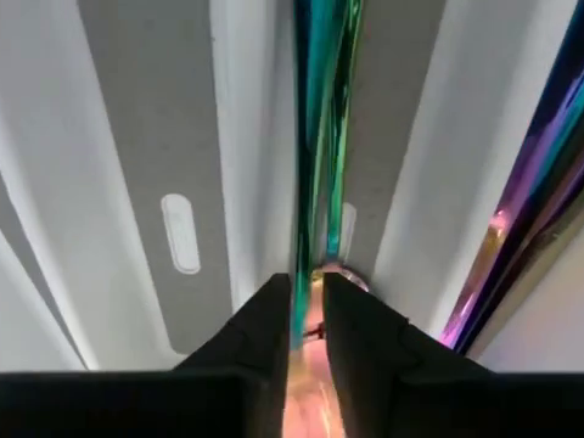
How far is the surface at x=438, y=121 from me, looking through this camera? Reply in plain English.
As far as I can tell, the surface at x=438, y=121 is 0.112 m from the camera.
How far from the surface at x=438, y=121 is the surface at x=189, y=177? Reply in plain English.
From the surface at x=189, y=177 to the surface at x=438, y=121 it is 0.081 m.
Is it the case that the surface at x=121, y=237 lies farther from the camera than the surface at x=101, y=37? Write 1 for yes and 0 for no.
1
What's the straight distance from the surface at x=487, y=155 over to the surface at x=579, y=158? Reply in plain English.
In the real scene, the surface at x=487, y=155 and the surface at x=579, y=158 are separated by 0.037 m, point to point.
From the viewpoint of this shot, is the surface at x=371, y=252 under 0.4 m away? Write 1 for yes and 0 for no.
1
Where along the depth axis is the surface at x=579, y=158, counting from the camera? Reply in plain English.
Measured from the camera, the surface at x=579, y=158 is 0.116 m away.
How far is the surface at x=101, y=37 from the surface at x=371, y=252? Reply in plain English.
Measured in 3D, the distance from the surface at x=101, y=37 to the surface at x=371, y=252 is 0.114 m.
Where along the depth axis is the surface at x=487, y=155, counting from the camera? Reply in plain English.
The camera is separated from the surface at x=487, y=155 by 0.102 m.
